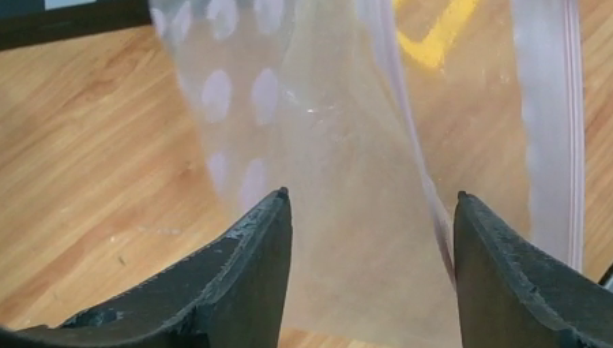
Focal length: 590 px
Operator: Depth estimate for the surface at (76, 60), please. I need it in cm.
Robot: 47.1 cm.
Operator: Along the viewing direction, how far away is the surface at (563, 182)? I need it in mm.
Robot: 141 mm.
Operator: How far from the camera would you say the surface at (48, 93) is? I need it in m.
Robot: 0.461 m.
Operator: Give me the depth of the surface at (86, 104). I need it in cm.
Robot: 45.6 cm.
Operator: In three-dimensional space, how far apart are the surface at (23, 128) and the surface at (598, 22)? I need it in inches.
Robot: 18.3 in.
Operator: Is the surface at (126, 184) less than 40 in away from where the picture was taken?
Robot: Yes.
